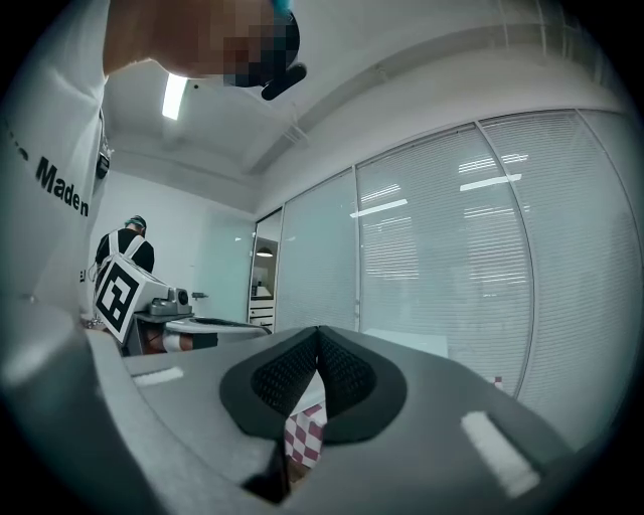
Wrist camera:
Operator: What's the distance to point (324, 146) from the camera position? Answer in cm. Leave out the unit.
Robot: 186.2
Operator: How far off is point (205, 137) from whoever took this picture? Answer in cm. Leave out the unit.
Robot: 209.8
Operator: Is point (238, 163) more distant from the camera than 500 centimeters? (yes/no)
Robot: no
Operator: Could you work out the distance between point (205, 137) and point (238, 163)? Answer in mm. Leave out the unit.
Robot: 908
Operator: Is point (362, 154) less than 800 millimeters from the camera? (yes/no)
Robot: no
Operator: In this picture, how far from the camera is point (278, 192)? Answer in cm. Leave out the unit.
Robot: 251.5
